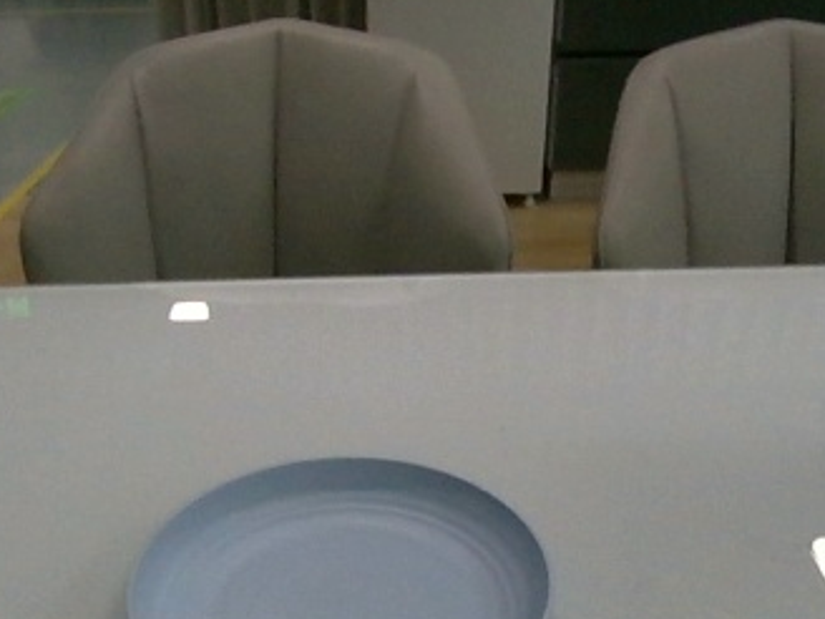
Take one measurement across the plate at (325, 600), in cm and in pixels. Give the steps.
True size ≈ 19.2 cm
Edge pixels: (129, 598), (547, 598)
Size in the image = 547 - 129 = 418 px
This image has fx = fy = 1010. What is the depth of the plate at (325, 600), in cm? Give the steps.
Distance = focal length × true size / size in the image = 1010 × 19.2 / 418 = 46.4 cm
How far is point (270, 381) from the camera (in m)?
0.71
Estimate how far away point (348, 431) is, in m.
0.64
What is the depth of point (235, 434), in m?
0.64
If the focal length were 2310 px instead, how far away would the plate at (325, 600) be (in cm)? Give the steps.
Distance = focal length × true size / size in the image = 2310 × 19.2 / 418 = 106.1 cm
